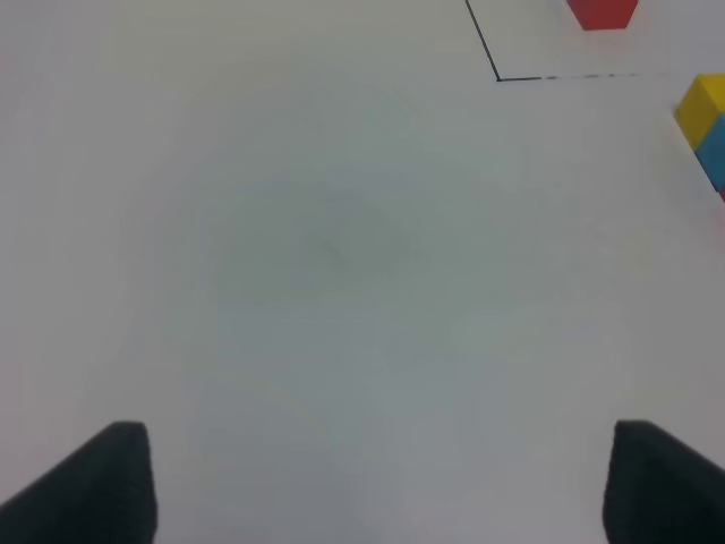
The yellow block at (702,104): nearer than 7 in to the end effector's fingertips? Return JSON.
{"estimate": false}
